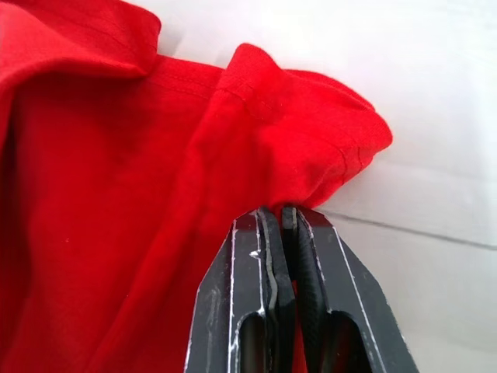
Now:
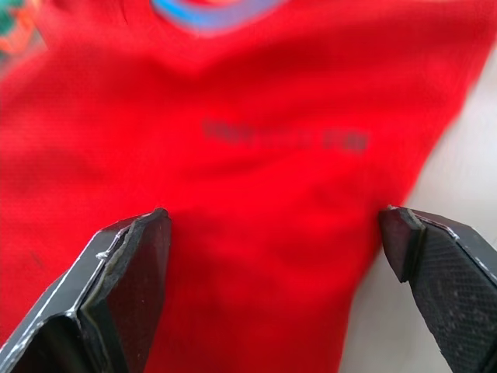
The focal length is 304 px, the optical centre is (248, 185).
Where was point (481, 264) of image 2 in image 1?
on the gripper
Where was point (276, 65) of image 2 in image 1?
out of view
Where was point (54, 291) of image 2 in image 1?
on the gripper
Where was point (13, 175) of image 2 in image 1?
out of view
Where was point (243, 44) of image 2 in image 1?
out of view
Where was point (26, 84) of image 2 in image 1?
out of view
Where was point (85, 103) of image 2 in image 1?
out of view
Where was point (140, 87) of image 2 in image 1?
out of view
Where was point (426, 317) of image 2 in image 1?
on the gripper
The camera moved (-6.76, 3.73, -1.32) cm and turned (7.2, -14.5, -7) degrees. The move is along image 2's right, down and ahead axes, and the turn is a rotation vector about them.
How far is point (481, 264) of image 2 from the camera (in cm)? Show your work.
In image 1: it moves with the camera, so can't triangulate
Estimated depth ≈ 6.2 cm
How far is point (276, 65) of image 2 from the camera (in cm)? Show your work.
In image 1: out of view, so can't triangulate
Estimated depth ≈ 10.9 cm
